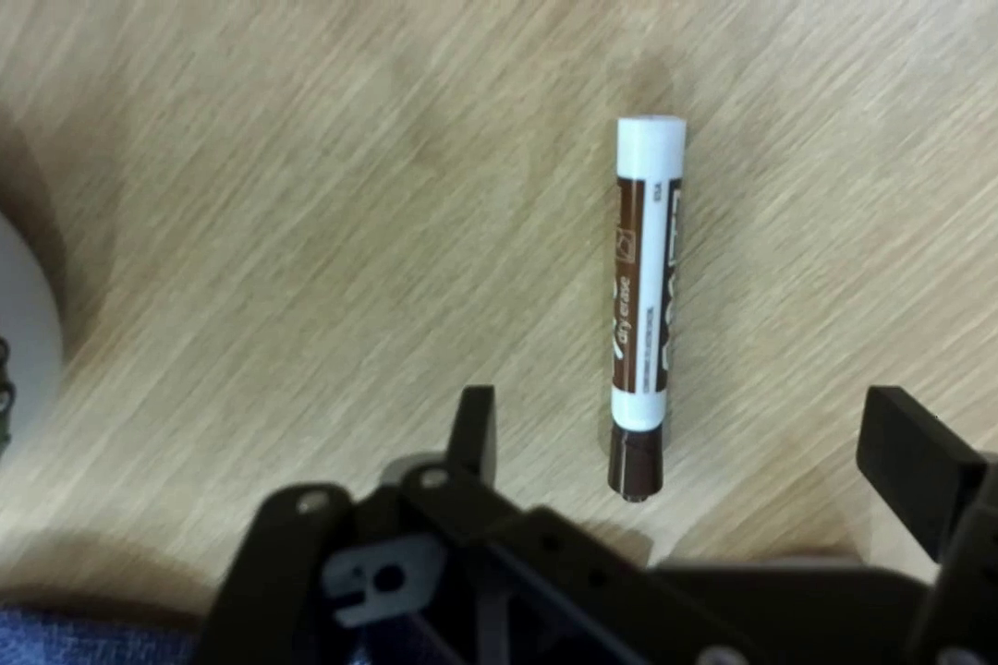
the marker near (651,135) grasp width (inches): 0.7
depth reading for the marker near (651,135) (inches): 6.9
